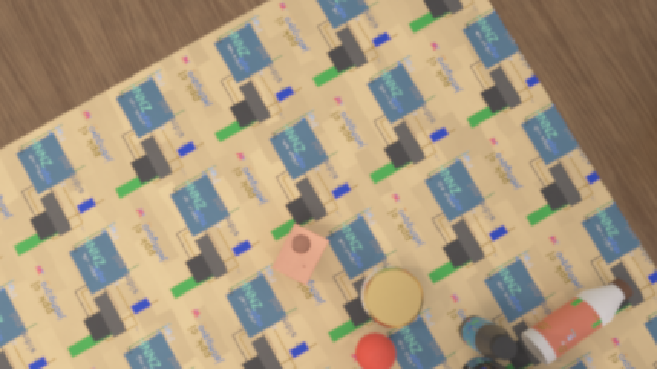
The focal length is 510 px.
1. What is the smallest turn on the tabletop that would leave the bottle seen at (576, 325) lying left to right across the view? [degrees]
34
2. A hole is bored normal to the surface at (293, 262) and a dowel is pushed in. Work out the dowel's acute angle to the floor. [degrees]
89
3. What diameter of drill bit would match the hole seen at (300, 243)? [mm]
26
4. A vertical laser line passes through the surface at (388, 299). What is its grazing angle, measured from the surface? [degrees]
90
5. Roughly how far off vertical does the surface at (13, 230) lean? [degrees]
90
